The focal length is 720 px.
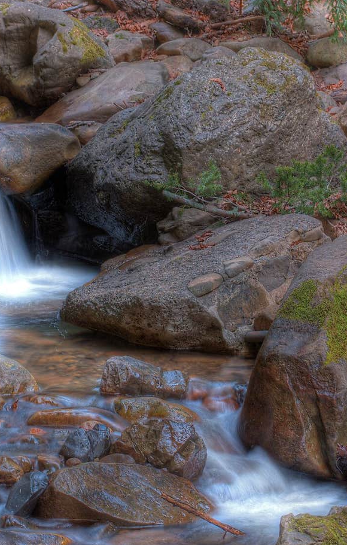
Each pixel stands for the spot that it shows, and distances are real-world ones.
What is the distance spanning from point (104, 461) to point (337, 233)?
4.02 m

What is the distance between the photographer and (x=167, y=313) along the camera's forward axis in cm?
649

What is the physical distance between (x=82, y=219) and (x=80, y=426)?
490cm

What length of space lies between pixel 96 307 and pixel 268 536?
324 cm

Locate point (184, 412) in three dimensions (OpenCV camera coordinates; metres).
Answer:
(0.08, 1.01, 5.19)

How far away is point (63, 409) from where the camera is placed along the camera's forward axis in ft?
17.3

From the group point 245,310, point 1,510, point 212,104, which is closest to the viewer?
point 1,510

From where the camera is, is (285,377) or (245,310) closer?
(285,377)

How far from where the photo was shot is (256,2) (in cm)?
1245

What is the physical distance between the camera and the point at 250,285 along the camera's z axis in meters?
6.61

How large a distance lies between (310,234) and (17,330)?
3.06 metres

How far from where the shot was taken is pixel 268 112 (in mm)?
8112

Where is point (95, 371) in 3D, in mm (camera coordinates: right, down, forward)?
(-669, 851, 6147)

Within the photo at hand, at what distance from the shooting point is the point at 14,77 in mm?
11461

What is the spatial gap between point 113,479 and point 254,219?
394 centimetres

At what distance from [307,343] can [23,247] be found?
5.75 m

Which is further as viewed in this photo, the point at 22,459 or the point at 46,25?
the point at 46,25

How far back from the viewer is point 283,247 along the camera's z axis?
6.90m

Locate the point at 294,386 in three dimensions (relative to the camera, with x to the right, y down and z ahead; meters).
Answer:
(0.79, 0.75, 4.72)

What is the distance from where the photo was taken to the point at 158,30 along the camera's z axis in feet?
42.4

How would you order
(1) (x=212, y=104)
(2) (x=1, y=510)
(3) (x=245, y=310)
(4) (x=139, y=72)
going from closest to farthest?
(2) (x=1, y=510), (3) (x=245, y=310), (1) (x=212, y=104), (4) (x=139, y=72)

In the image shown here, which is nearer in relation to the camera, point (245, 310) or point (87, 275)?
point (245, 310)

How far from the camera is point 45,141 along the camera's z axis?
9.25 meters
